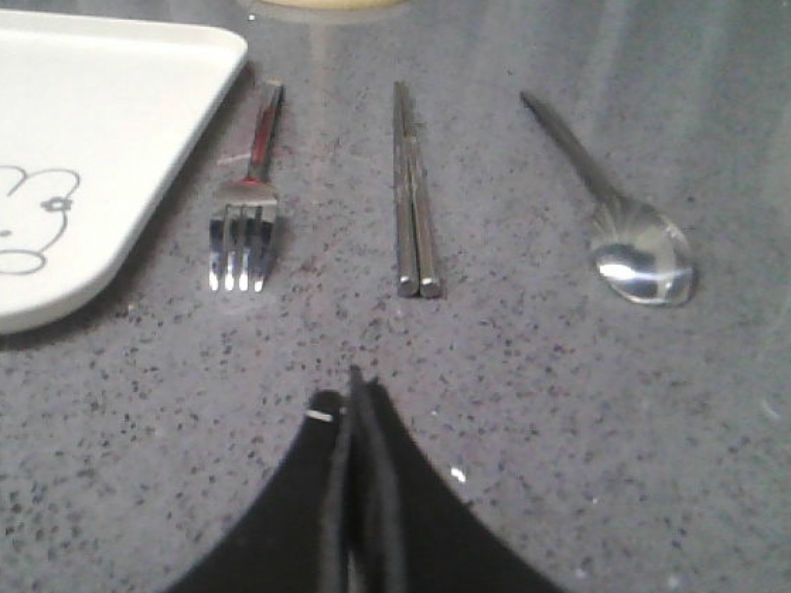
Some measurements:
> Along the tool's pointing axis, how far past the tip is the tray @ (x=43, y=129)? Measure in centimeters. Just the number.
22
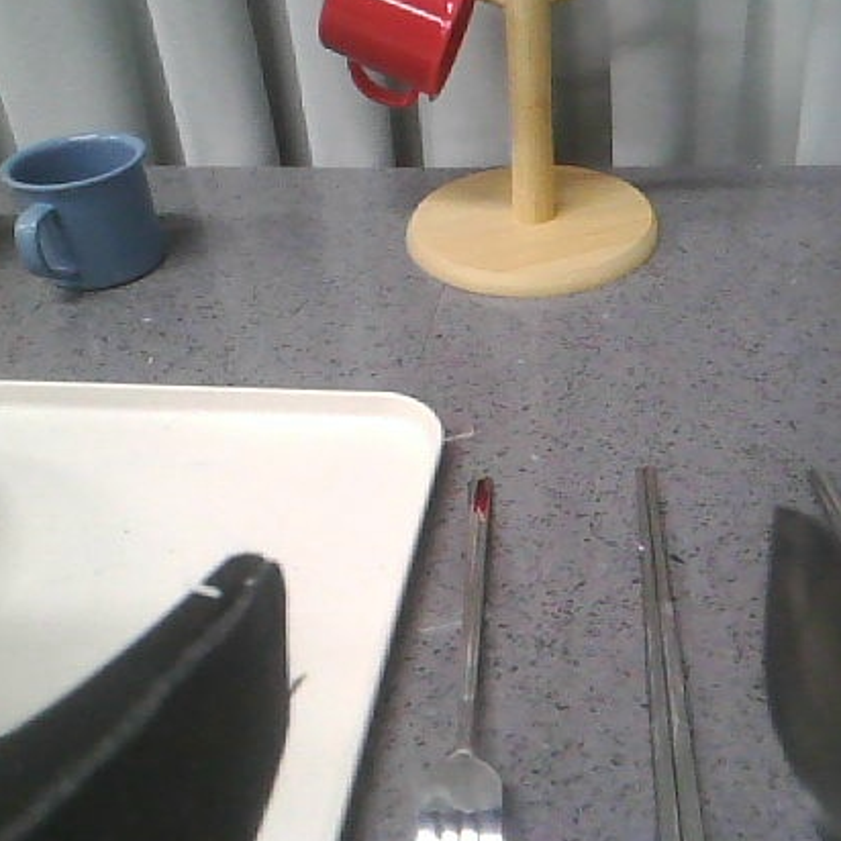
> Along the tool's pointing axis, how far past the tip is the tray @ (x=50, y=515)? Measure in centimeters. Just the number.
26
